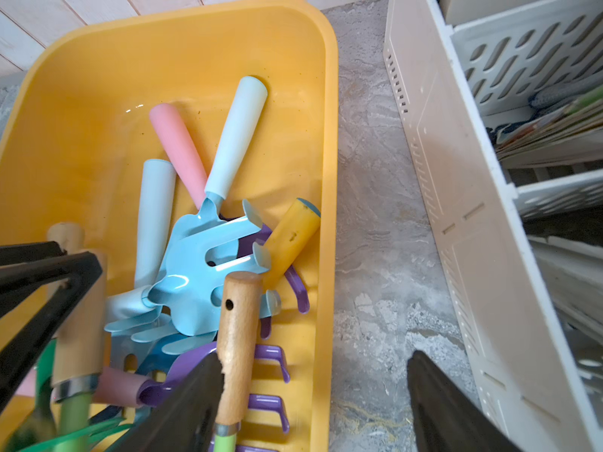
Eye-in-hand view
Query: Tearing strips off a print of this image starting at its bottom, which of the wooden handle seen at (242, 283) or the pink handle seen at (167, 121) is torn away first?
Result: the wooden handle
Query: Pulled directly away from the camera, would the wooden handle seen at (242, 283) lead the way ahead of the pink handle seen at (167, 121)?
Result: no
